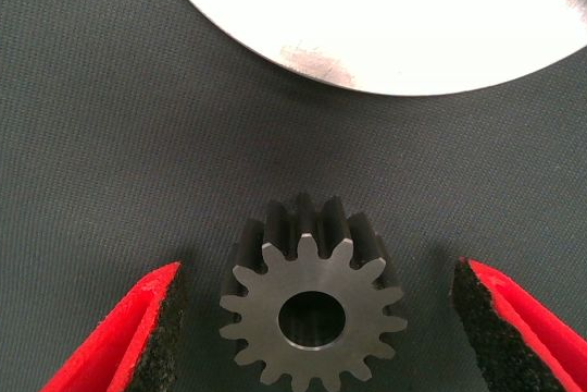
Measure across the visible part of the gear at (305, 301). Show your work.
Actual span ≈ 4.7 cm
Opposite edges: (268, 207), (340, 386)
Span in pixels = √((340 − 268)² + (386 − 207)²) = 193 px
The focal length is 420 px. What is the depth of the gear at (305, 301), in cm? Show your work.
Depth = focal length × actual span ÷ span in pixels = 420 × 4.7 ÷ 193 = 10.2 cm
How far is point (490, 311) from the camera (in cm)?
8.2
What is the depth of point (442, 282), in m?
0.121
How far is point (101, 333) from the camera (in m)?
0.073
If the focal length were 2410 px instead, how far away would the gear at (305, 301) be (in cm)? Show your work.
Depth = focal length × actual span ÷ span in pixels = 2410 × 4.7 ÷ 193 = 58.7 cm
